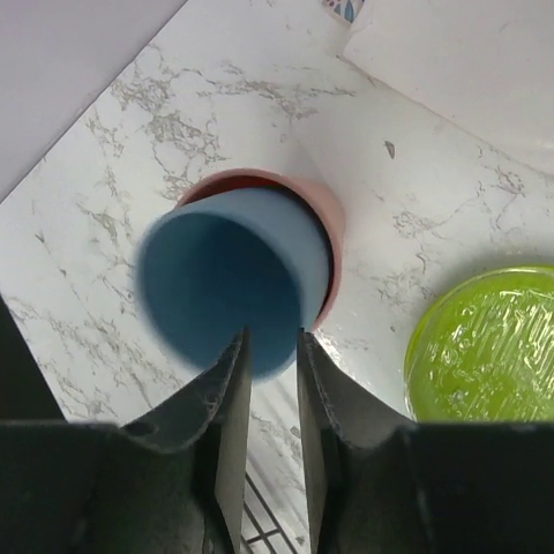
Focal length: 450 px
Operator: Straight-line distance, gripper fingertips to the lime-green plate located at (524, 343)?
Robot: The lime-green plate is located 21.1 cm from the end effector's fingertips.
